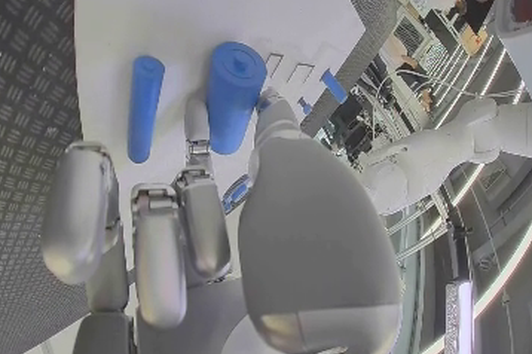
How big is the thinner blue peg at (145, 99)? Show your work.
Physical span ≈ 4.8 cm
Opposite edges: (140, 163), (149, 56)
Span in pixels = √((149 - 140)² + (163 - 56)²) = 107 px
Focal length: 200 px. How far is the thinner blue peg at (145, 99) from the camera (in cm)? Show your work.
Distance = focal length × physical span / span in pixels = 200 × 4.8 / 107 = 9.0 cm
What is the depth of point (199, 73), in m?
0.116
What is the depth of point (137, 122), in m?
0.088
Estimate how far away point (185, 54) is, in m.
0.099
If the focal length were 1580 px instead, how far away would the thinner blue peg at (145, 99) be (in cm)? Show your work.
Distance = focal length × physical span / span in pixels = 1580 × 4.8 / 107 = 70.9 cm
